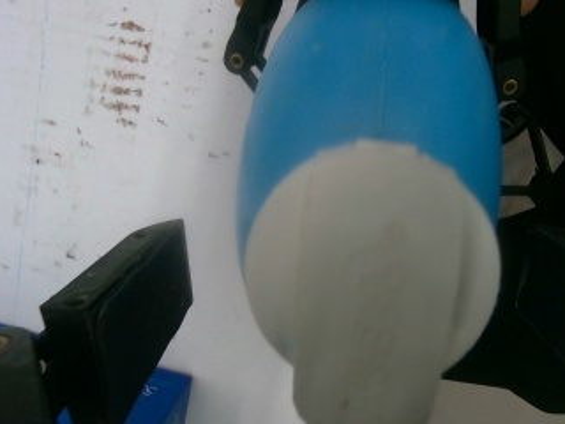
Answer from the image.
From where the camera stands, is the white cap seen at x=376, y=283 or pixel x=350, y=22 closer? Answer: white cap seen at x=376, y=283
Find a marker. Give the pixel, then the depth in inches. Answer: Not visible.
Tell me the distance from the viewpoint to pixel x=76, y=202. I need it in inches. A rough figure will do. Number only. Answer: 12
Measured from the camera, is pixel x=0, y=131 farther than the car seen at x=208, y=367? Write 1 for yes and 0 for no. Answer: Not in the image.
